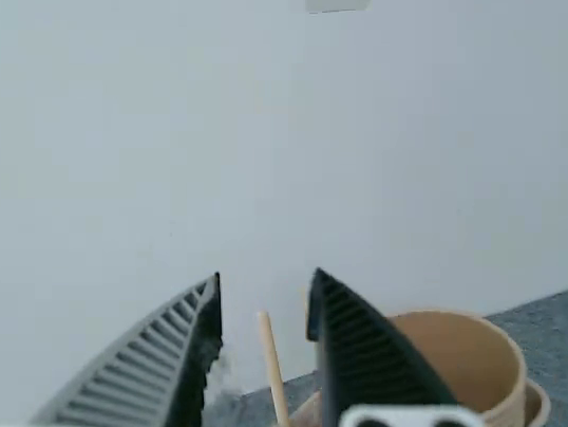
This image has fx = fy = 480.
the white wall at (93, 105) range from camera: 34.9 cm
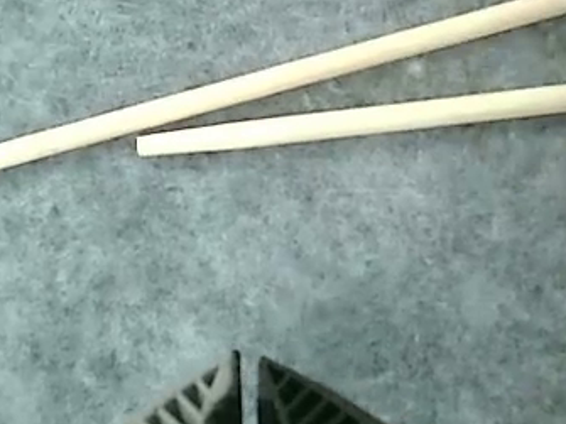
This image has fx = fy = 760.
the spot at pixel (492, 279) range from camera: 15.5 cm
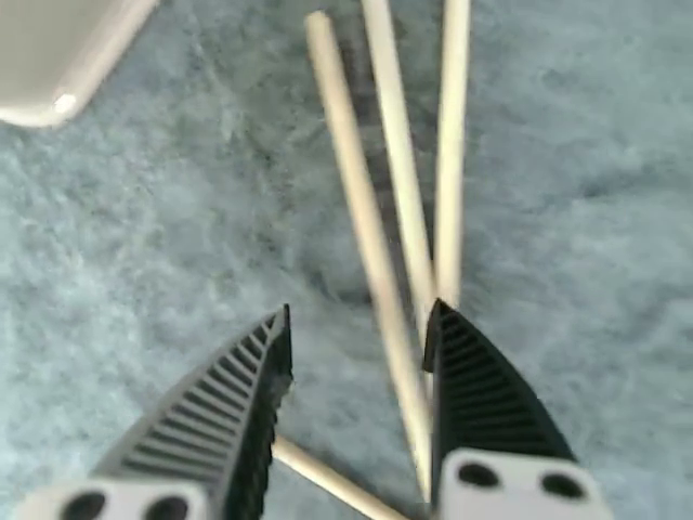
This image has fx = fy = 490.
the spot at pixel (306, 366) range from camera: 15.1 cm
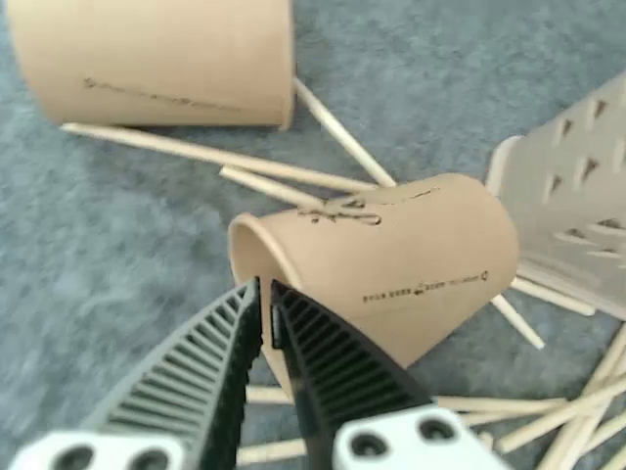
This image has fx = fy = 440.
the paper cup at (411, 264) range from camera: 14.6 cm
